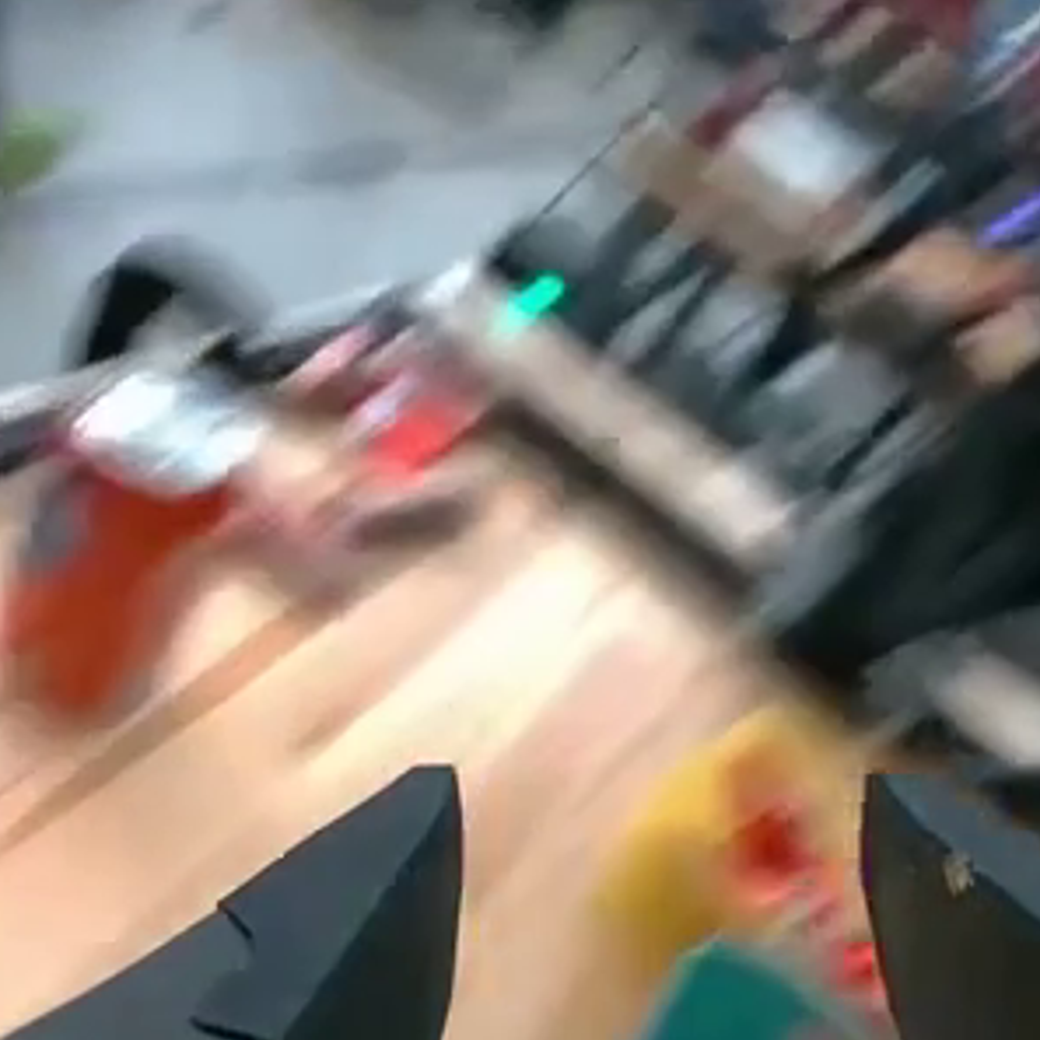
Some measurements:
Operator: Planning a pinch grasp: is the red can near (155, 442) narrower than the 3 cm finger gap?
(A) Yes
(B) No
Robot: (B)
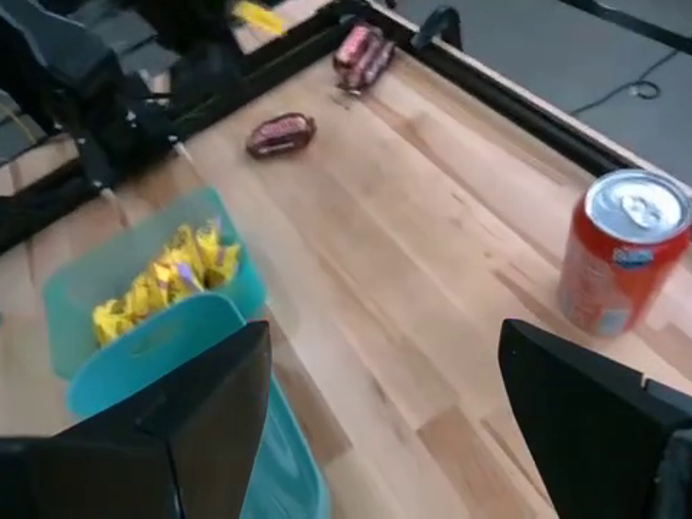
Operator: Planning a pinch grasp: is the dark brown candy bar near (283, 134) narrower than the 10 cm finger gap?
(A) Yes
(B) No
Robot: (A)
